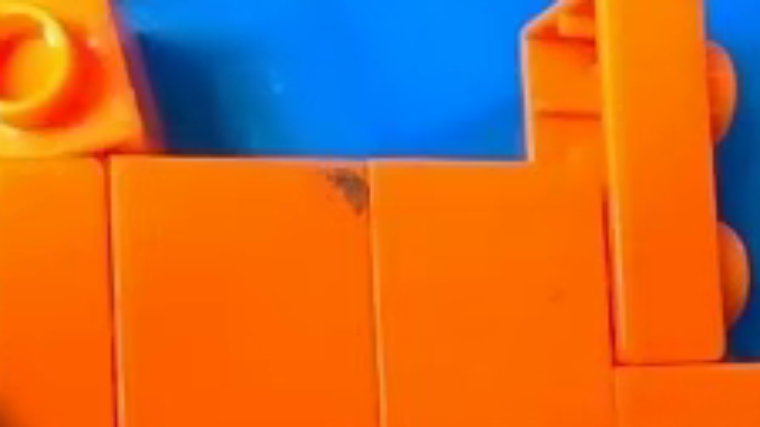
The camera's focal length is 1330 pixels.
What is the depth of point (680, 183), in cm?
10.0
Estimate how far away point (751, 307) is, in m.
0.117
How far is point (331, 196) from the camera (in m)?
0.096
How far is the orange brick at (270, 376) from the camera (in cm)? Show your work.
True size ≈ 1.8 cm
Edge pixels: (120, 382), (375, 373)
Apparent size = √((375 − 120)² + (382 − 373)²) = 255 px
Distance from the camera = focal length × true size ÷ apparent size = 1330 × 1.8 ÷ 255 = 9.4 cm
